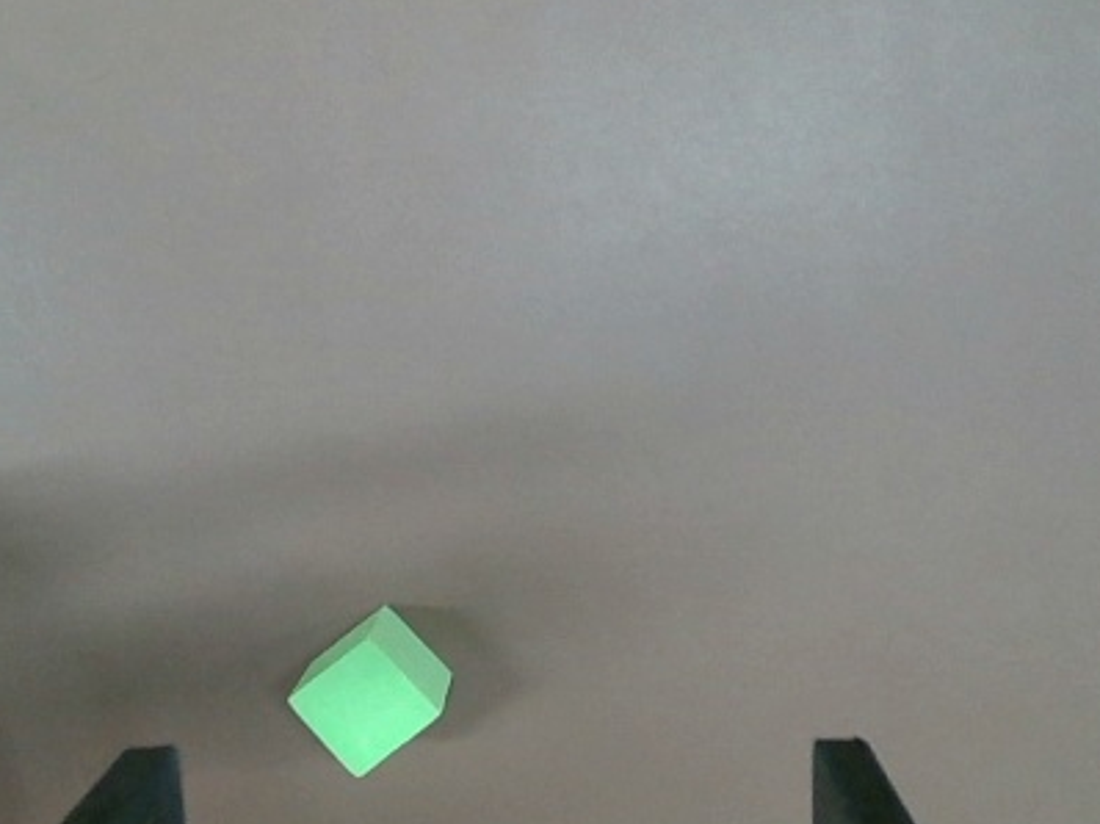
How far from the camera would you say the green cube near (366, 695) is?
Measured from the camera, the green cube near (366, 695) is 57.9 centimetres away.
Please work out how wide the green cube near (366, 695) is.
The width of the green cube near (366, 695) is 7.5 centimetres.
